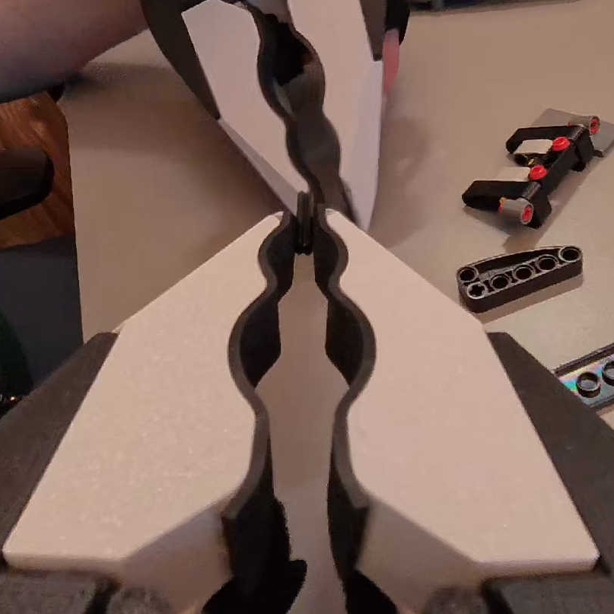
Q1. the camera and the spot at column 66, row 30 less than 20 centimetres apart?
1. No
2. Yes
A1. 1

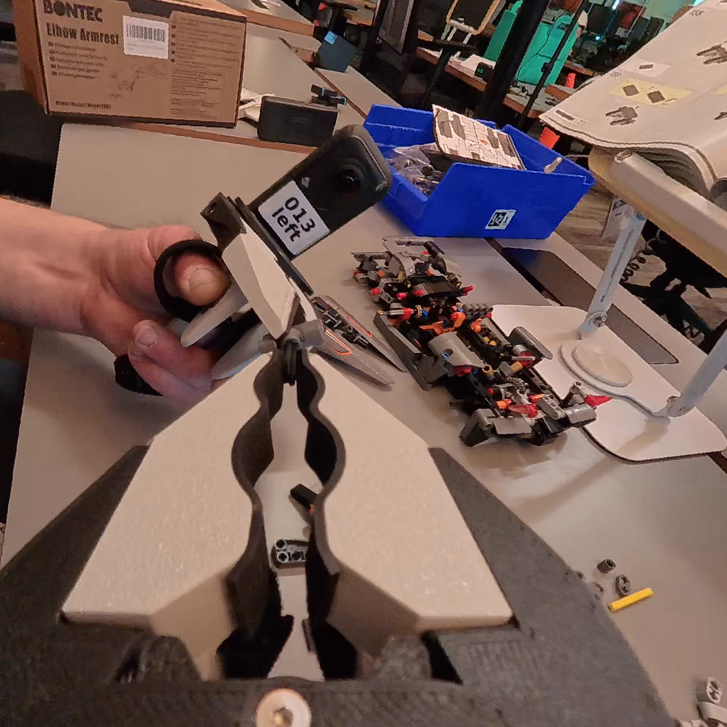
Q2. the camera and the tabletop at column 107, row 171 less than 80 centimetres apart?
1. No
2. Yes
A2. 2

